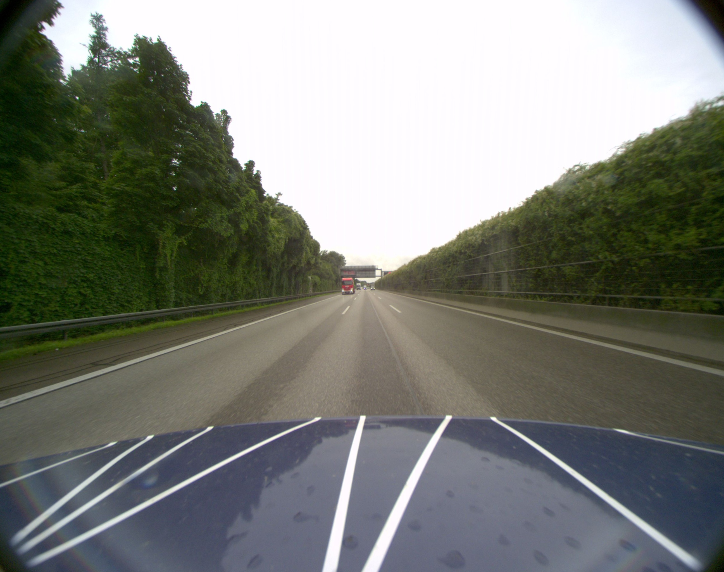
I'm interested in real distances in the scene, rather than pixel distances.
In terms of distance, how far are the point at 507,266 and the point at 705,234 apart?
7.62 m

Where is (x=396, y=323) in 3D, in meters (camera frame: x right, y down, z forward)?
(1.43, 1.50, 11.06)

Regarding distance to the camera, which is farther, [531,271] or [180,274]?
[180,274]

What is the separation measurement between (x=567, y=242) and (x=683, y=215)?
2938 mm

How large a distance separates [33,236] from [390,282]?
216 feet

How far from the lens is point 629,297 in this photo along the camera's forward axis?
6.70 m

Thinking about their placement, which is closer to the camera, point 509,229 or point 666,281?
point 666,281

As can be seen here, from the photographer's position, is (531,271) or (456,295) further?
(456,295)

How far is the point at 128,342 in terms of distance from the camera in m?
8.77

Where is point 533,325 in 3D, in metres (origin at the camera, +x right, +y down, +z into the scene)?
(6.01, 1.29, 8.99)

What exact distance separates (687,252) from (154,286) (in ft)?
64.5

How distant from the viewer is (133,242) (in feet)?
40.0

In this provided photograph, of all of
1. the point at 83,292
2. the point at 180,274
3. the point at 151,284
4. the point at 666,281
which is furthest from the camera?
the point at 180,274

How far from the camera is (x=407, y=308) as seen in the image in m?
18.0

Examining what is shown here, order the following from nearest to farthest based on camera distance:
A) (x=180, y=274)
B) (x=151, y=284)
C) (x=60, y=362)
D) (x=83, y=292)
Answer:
(x=60, y=362), (x=83, y=292), (x=151, y=284), (x=180, y=274)

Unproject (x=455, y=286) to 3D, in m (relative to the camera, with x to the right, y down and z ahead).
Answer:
(6.78, -0.17, 18.67)

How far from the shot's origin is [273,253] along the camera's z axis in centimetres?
2573

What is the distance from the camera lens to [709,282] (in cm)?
502

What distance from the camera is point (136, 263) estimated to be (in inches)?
490

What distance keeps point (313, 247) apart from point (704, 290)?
1674 inches

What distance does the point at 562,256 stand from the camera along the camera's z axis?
8277 mm

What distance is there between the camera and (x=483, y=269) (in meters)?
14.8

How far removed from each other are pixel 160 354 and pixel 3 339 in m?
3.93
